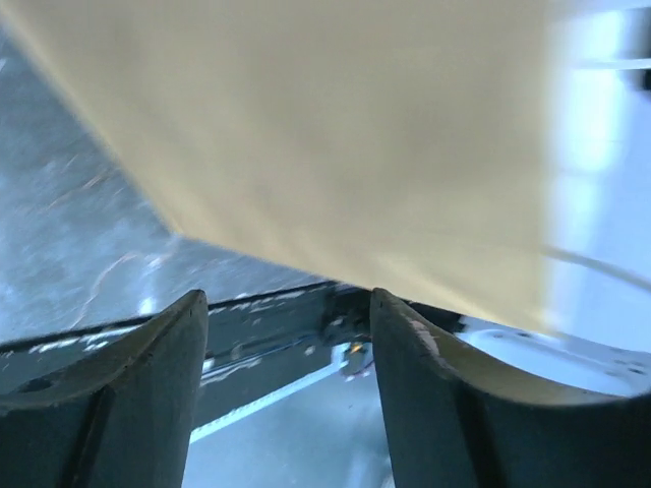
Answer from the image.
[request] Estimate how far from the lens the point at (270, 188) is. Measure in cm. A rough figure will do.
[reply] That's 21 cm.
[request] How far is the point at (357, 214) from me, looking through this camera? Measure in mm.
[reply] Somewhere near 186 mm.
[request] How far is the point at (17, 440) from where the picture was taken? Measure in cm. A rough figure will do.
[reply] The point at (17, 440) sits about 5 cm away.
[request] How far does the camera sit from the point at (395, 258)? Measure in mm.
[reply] That's 196 mm.
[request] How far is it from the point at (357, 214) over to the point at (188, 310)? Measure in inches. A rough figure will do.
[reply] roughly 4 in
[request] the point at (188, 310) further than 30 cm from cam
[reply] no
